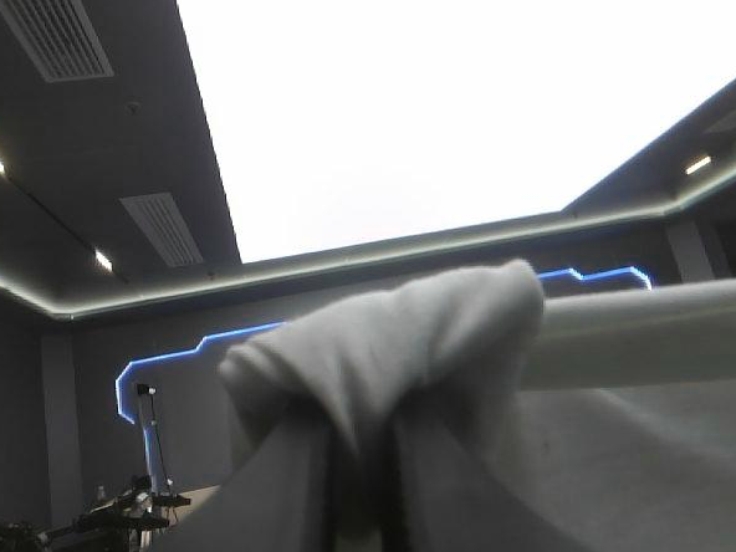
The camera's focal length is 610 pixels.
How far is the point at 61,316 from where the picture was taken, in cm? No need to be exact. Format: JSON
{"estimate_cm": 302}
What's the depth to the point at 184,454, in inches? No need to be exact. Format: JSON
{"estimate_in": 112}
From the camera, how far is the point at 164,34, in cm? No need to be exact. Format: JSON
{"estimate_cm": 149}
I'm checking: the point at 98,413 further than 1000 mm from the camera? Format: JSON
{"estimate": true}
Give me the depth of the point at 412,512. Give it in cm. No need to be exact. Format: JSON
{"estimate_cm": 7}
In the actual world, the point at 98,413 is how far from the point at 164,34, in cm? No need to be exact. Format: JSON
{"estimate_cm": 205}
